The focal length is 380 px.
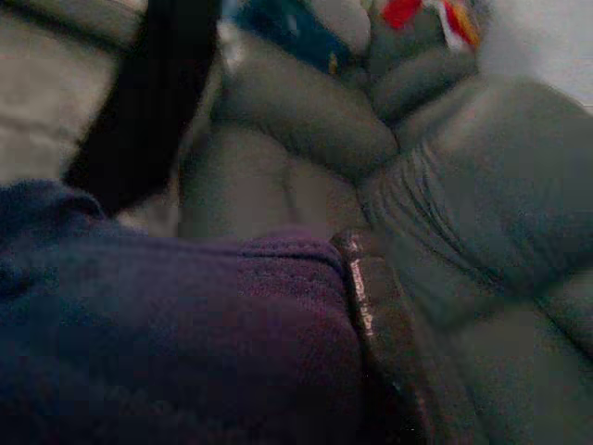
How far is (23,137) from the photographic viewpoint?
100.9 centimetres

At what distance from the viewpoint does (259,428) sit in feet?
0.207

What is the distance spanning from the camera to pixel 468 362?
0.712 meters

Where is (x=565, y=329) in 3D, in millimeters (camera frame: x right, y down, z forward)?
(498, 206, 684)

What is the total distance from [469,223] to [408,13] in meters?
0.687

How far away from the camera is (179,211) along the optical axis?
0.731m

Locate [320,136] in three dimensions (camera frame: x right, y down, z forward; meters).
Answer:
(0.061, -0.204, 0.939)

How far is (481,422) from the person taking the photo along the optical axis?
65.2 cm

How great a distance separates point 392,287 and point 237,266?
3.0 centimetres

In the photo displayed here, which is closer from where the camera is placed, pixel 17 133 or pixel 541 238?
pixel 541 238

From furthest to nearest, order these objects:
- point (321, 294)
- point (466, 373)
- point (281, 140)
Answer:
point (281, 140), point (466, 373), point (321, 294)

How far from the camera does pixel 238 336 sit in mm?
70

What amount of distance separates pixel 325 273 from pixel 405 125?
42.38 inches

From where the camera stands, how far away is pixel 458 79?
1.068 metres

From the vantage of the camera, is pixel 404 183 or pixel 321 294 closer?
pixel 321 294

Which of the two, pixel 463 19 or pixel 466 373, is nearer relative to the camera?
pixel 466 373

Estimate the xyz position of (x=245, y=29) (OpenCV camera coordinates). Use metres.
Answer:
(-0.135, -0.500, 0.987)

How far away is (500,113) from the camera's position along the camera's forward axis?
850 millimetres

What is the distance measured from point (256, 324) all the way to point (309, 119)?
2.916ft

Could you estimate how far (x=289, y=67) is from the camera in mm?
970

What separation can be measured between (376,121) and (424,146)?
0.188m

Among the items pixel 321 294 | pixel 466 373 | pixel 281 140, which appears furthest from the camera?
pixel 281 140
